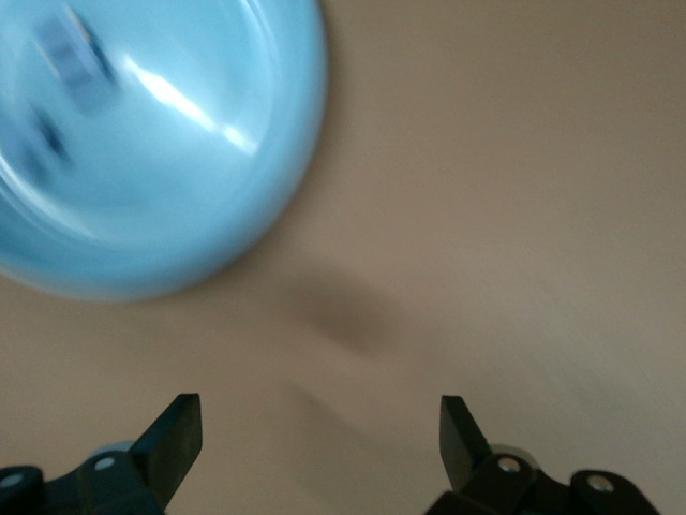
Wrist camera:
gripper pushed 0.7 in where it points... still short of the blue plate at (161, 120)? yes
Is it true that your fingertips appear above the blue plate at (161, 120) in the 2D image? No.
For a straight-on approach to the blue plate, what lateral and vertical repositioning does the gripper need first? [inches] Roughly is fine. 3 in to the left and 5 in up, roughly.
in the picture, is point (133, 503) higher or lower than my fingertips Point (133, 503) is lower in the picture.
